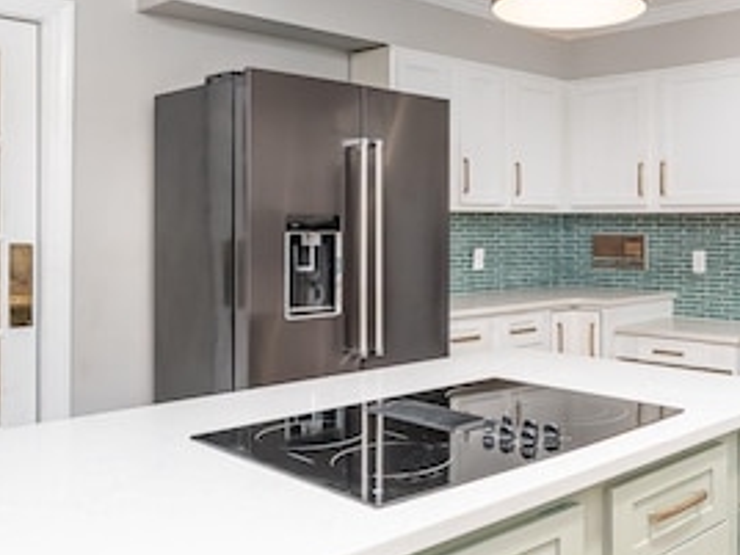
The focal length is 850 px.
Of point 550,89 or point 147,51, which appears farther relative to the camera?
point 550,89

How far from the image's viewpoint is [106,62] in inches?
133

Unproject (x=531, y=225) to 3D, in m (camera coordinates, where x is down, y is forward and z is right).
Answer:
(-0.30, 4.71, 0.92)

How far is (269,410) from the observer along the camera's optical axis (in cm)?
182

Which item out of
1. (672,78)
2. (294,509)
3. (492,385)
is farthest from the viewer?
(672,78)

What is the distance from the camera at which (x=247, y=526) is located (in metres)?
1.15

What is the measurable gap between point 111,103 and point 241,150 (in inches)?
29.1

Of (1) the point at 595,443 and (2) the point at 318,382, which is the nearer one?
(1) the point at 595,443

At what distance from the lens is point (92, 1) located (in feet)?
11.0

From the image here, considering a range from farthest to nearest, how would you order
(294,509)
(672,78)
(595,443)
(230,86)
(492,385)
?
(672,78) > (230,86) > (492,385) > (595,443) > (294,509)

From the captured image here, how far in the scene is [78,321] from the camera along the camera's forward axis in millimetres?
3391

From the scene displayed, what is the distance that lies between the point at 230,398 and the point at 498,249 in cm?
281

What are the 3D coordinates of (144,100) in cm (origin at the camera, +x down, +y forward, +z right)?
(-67, 347, -81)

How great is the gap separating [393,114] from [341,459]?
6.70 ft

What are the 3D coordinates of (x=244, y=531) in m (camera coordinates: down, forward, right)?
(0.31, 1.13, -0.14)

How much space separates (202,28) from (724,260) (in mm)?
2649

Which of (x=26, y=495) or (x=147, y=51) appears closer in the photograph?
(x=26, y=495)

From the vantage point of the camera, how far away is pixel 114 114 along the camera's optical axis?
3413mm

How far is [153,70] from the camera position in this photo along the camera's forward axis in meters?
3.48

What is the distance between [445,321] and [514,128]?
51.5 inches

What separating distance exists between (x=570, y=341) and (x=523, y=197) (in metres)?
0.81

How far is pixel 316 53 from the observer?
3916 millimetres

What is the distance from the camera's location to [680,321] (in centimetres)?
414
